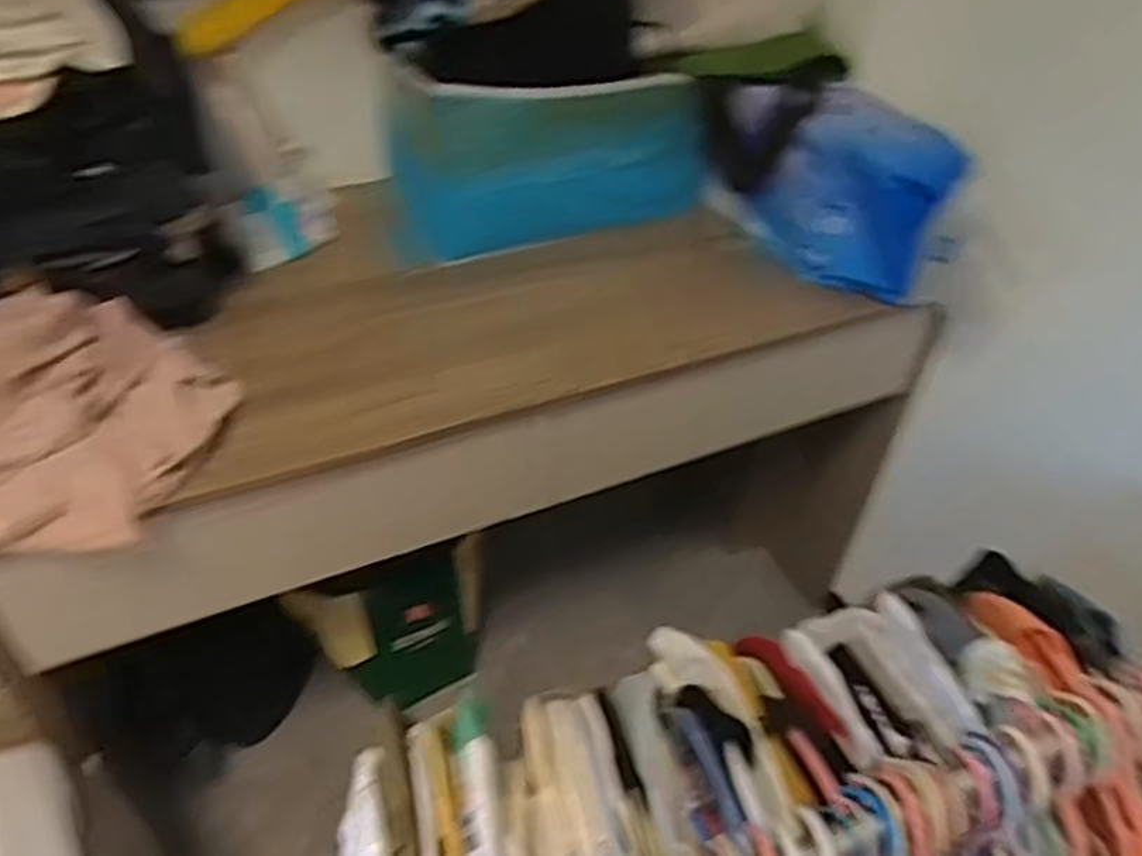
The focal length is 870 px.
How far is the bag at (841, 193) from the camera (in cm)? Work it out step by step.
Opposite edges: (711, 109), (935, 221)
Real size ≈ 30.4 cm
Apparent size = sqrt((935 - 711)^2 + (221 - 109)^2) = 250 px
Distance from the camera = focal length * real size / apparent size = 870 * 30.4 / 250 = 105.8 cm
